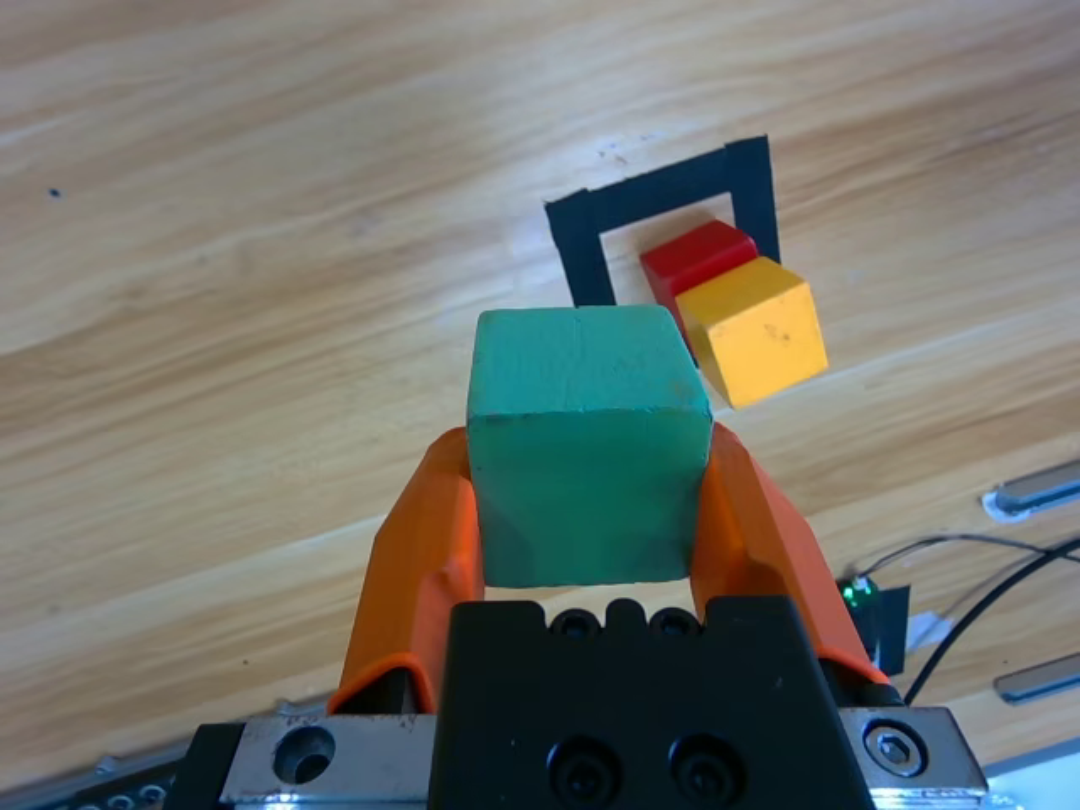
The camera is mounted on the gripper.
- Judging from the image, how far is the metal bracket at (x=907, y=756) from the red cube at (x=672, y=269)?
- That's roughly 23.0 cm.
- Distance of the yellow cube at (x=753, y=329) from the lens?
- About 24.4 cm.
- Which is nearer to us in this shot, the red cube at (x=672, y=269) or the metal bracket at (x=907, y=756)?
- The metal bracket is the nearer one.
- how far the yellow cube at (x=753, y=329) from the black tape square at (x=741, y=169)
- Straight line: 9.4 cm.
